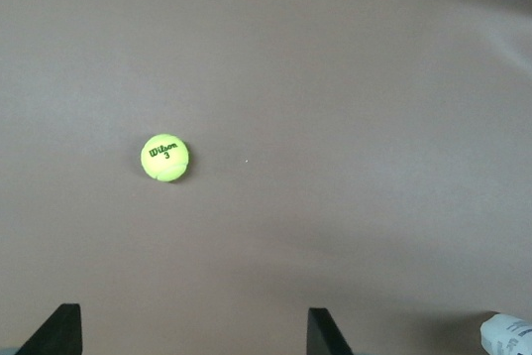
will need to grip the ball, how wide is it 68 mm
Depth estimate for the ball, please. 538 mm
